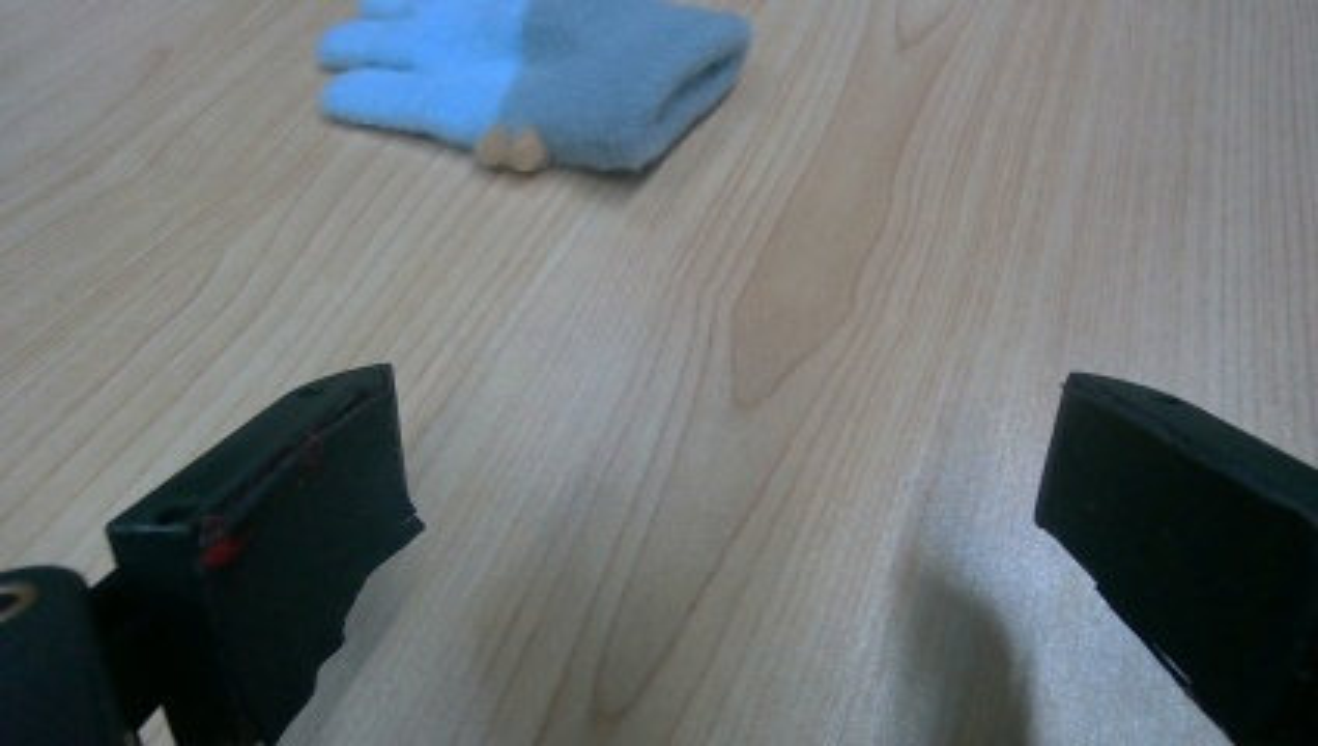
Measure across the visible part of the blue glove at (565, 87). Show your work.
True size ≈ 11.5 cm
Opposite edges: (324, 87), (732, 87)
Apparent size = 732 - 324 = 408 px
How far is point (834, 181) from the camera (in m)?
0.162
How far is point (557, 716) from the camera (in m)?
0.100
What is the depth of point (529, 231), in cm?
15.9
